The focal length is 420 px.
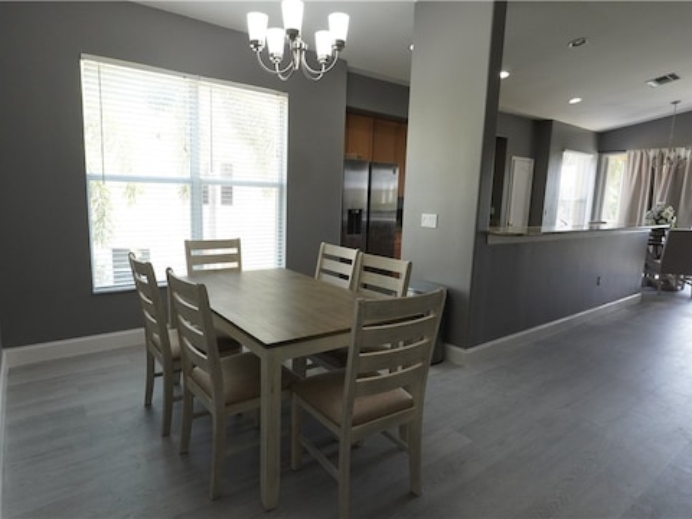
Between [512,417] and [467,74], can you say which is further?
[467,74]

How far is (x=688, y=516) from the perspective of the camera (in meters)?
1.81

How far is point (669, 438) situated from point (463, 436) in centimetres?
115

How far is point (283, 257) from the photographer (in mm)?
4249

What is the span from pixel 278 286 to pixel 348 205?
237 cm

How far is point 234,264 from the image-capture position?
10.8ft

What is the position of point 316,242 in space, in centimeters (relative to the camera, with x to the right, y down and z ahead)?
(-32, -18, 446)

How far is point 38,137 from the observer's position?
2800mm

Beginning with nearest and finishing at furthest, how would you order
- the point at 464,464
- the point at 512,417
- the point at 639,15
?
the point at 464,464 → the point at 512,417 → the point at 639,15

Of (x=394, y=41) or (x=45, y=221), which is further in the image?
(x=394, y=41)

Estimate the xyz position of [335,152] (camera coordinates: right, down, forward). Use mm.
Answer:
(-122, -1141, 4436)

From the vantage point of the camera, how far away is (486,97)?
9.73 feet

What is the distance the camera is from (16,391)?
2531mm

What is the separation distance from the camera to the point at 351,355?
1497 mm

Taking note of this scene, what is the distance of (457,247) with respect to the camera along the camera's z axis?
3242 millimetres

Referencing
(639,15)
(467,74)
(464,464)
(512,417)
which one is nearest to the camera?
(464,464)

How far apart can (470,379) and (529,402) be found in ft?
1.37

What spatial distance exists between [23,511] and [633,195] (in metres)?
9.48

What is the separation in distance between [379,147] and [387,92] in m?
0.70

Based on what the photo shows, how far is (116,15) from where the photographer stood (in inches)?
118

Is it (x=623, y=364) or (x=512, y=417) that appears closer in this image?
(x=512, y=417)

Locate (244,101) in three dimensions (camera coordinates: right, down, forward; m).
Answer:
(-0.93, -1.43, 3.77)

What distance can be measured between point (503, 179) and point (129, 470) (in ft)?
23.0
